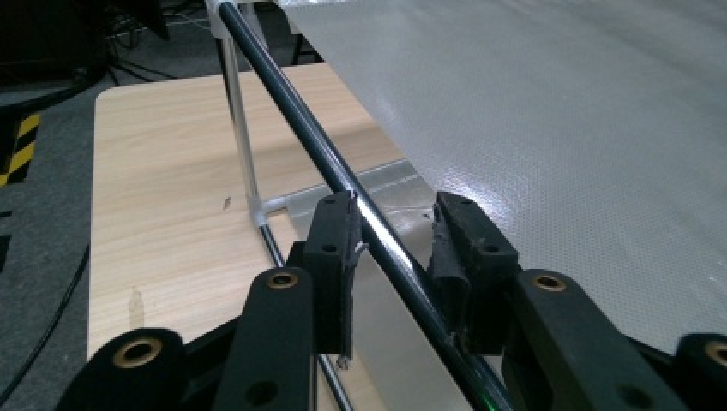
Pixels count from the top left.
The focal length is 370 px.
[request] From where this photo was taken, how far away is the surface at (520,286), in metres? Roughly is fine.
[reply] about 0.07 m
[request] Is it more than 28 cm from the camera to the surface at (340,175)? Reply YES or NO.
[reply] NO
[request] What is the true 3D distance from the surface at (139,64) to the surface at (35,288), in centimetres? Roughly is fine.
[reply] about 109 cm
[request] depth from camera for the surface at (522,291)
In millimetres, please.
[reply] about 70 mm
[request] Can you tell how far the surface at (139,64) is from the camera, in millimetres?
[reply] about 1583 mm
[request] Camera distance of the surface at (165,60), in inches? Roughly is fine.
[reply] about 64 in
